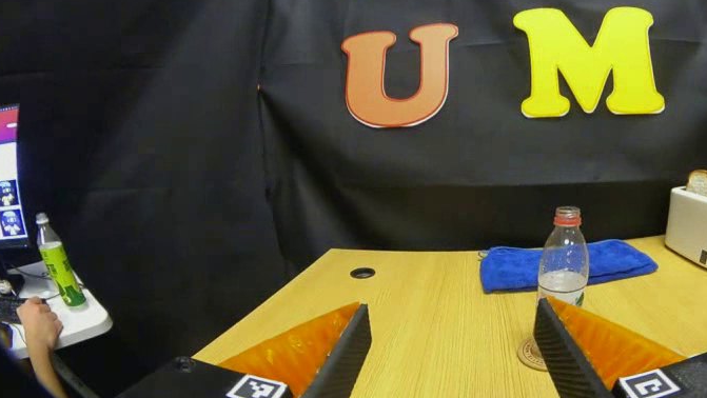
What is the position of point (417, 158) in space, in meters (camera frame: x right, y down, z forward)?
(0.145, -0.104, 0.741)

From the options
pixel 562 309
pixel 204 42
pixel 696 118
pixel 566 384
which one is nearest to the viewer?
pixel 566 384

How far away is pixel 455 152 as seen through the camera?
0.701 meters

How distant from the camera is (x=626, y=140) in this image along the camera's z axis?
521 millimetres

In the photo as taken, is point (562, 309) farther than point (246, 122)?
No

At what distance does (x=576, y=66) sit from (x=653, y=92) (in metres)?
0.195

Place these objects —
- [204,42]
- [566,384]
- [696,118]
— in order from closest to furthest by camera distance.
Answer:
1. [566,384]
2. [696,118]
3. [204,42]

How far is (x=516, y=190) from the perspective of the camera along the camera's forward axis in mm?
657

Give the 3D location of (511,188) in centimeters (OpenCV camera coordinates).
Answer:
(33.9, -2.1, 66.1)

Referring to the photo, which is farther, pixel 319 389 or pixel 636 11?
pixel 636 11

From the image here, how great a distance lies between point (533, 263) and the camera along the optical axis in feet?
1.768

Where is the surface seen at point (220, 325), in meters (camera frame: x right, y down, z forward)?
(-0.380, 0.380, 0.792)

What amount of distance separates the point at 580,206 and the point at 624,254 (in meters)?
0.171

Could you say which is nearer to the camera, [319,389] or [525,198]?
[319,389]

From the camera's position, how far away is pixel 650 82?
459mm

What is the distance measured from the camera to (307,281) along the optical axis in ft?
2.142

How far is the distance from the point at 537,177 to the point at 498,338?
0.423m

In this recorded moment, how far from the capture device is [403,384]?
0.323m

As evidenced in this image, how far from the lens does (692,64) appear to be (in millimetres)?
387

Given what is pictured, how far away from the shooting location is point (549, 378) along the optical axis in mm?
272

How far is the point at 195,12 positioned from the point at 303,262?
0.833 meters

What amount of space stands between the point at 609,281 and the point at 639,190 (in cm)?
27.6

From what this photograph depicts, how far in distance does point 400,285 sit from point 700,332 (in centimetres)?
50.9
